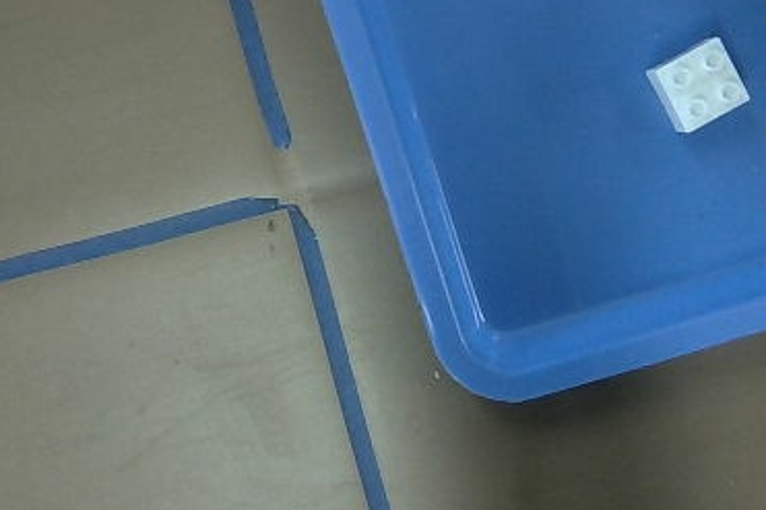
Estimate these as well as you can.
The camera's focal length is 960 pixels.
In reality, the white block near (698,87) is 3.5 centimetres wide.
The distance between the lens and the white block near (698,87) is 43.0 centimetres.
